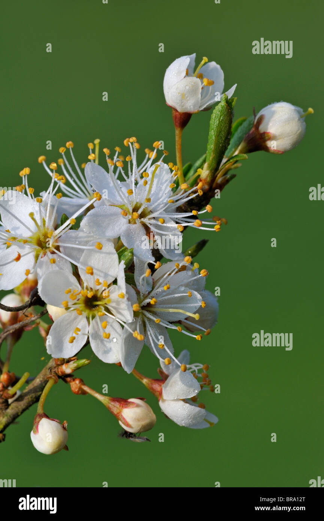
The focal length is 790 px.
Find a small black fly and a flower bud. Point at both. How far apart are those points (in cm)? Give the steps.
Small black fly: pixel (133, 436), depth ~ 10.8 cm
Flower bud: pixel (276, 129), depth ~ 11.3 cm
Gap in the image plane ~ 4.7 cm
Depth gap = 11.3 - 10.8 = 0.5 cm
Distance = sqrt(gap in the image plane**2 + depth gap**2) = sqrt(4.7**2 + 0.5**2) = 4.7 cm
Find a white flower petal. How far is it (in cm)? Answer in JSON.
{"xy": [131, 345], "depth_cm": 10.0}
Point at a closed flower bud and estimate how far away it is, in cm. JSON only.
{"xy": [48, 435], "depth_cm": 10.2}
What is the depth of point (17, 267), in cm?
10.2
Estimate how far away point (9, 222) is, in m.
0.105
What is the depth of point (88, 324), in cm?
10.2
